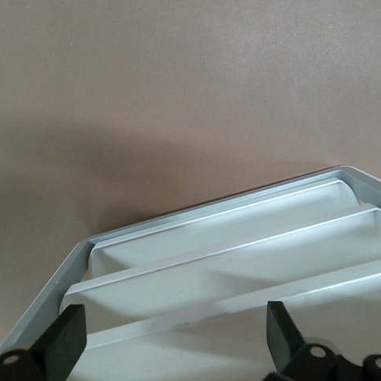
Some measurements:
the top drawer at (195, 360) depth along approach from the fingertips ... 0.01 meters
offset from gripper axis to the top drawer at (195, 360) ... 0.01 meters right; 0.04 meters down
